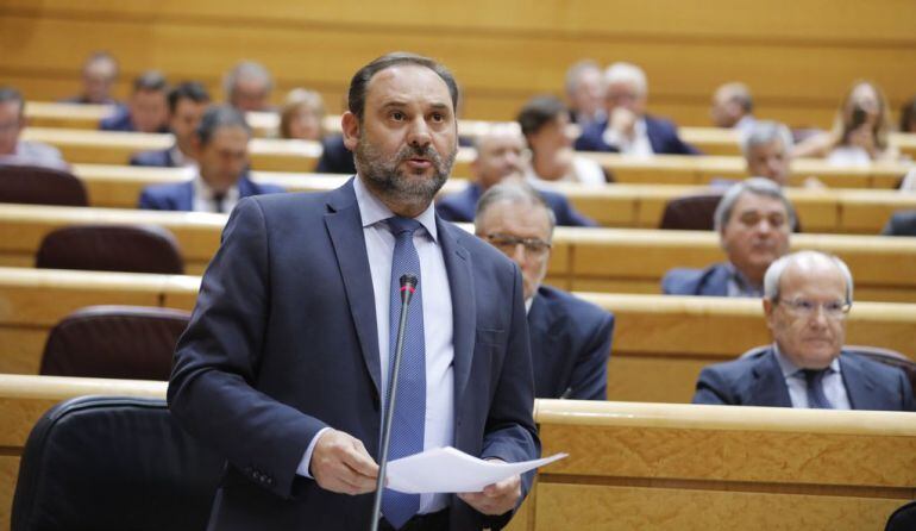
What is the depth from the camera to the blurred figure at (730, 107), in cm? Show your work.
Edges: (733, 81), (733, 128)
Actual span across the line of sight ≈ 27.4 cm
Apparent span = 128 − 81 = 47 px
Focal length ≈ 2460 px
Distance from the camera = focal length × actual span / apparent span = 2460 × 27.4 / 47 = 1434.1 cm
